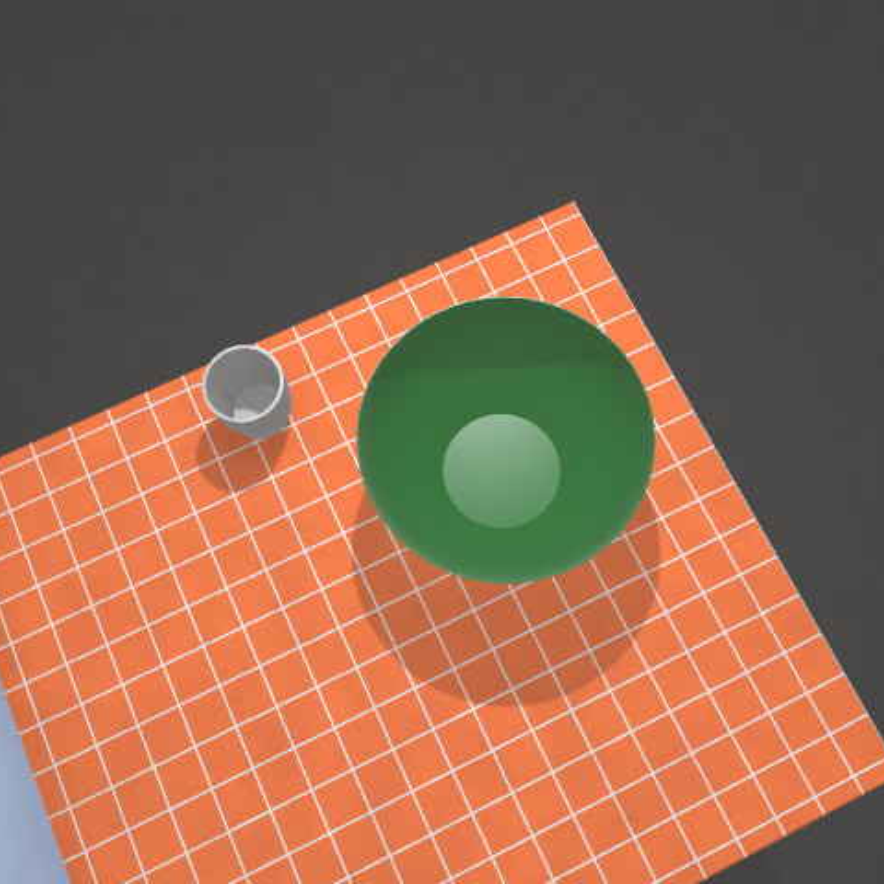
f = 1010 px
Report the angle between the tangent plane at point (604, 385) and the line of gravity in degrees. 26°
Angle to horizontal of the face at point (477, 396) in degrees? 49°
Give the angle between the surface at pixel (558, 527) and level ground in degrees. 52°
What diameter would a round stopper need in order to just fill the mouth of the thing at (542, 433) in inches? 10 in
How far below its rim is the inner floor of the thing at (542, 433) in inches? 5 in
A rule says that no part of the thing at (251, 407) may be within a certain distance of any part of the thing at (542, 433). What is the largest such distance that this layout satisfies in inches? 3 in
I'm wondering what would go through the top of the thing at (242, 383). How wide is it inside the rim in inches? 3 in
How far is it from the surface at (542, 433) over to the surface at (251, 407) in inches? 11 in
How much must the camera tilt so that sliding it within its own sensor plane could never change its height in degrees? 16°
